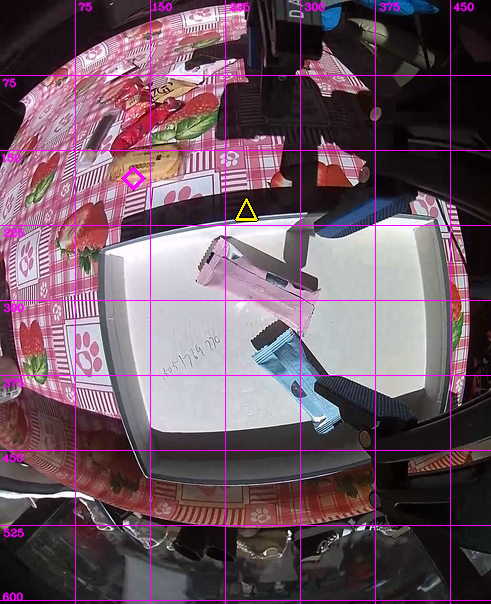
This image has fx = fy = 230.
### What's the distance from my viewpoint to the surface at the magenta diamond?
181mm

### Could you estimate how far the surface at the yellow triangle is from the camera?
188mm

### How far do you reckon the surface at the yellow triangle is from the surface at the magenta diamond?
122mm

